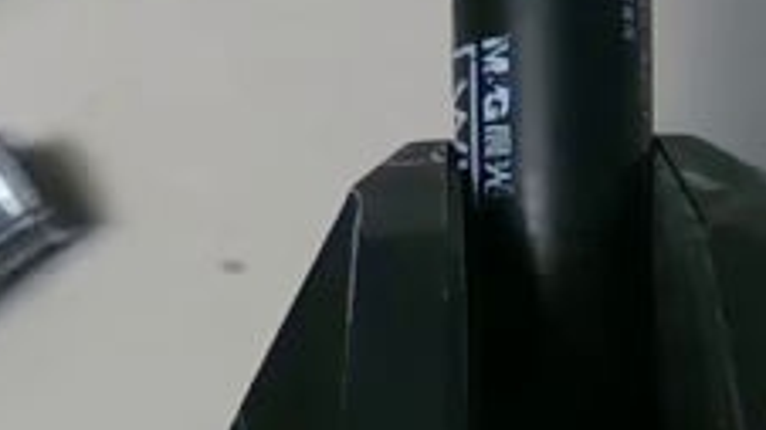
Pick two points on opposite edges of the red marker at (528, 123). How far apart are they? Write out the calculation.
True span ≈ 1.7 cm
Edge pixels: (455, 123), (649, 123)
Span in pixels = 649 - 455 = 194 px
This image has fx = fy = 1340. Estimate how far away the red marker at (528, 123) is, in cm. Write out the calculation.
Depth = focal length · true span / span in pixels = 1340 · 1.7 / 194 = 11.7 cm
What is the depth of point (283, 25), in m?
0.187
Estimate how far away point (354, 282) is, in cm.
9.8
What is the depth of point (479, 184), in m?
0.114
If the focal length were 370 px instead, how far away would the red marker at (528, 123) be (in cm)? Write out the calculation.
Depth = focal length · true span / span in pixels = 370 · 1.7 / 194 = 3.2 cm
